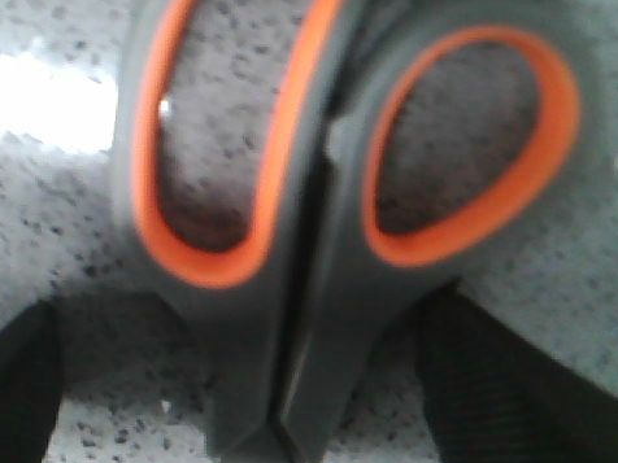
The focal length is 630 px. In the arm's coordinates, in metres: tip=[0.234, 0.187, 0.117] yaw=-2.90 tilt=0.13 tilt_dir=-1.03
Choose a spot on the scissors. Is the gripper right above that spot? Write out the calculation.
Scissors: pixel (286, 309)
Going straight down, the gripper lands at: (247, 344)
Error right in the picture ≈ 0.007 m
Error up in the picture ≈ 0.007 m
Picture right, in the arm's axes = (cos(yaw), sin(yaw)) = (cos(-2.90), sin(-2.90)) = (-0.971, -0.239)
Picture up, in the arm's axes = (-sin(yaw), cos(yaw)) = (0.239, -0.971)
Move = error right × picture right + error up × picture up = 0.007 × (-0.971, -0.239) + 0.007 × (0.239, -0.971) = (-0.005, -0.008) m
New position = tip + move = (0.234, 0.187) + (-0.005, -0.008) = (0.229, 0.179) m
Distance to move = √((-0.005)² + (-0.008)²) = 0.009 m
Lined up (within 0.02 m)? 0.009 < 0.02, so yes
